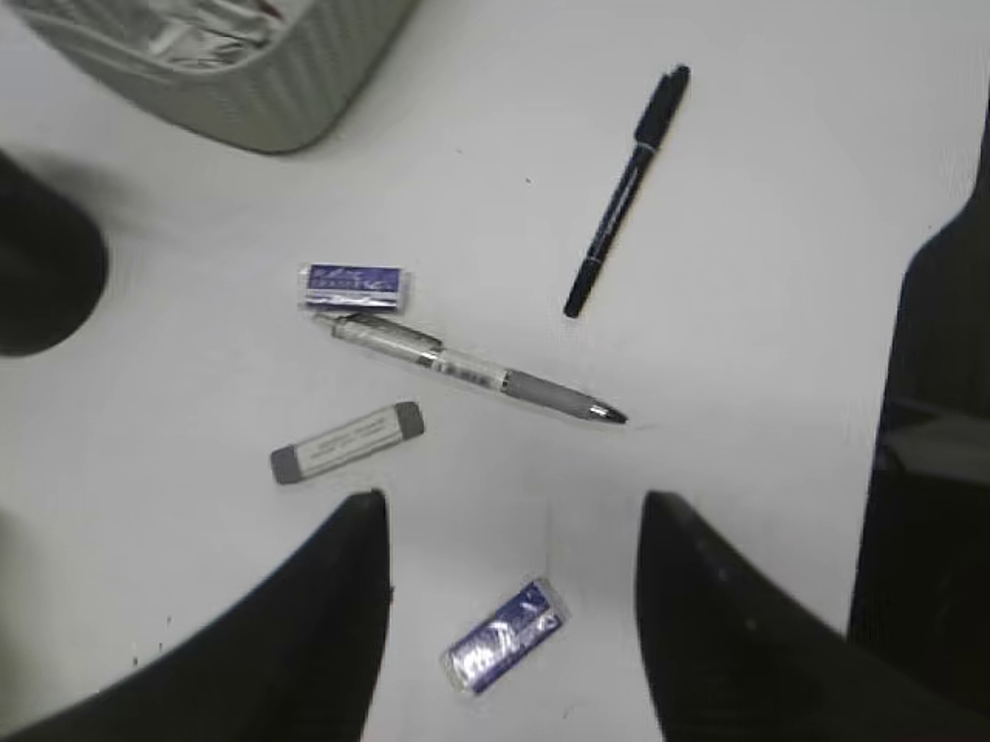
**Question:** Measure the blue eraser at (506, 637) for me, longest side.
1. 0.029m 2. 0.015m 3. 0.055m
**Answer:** 3

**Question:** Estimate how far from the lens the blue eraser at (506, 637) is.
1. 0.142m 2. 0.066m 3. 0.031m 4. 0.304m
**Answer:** 4

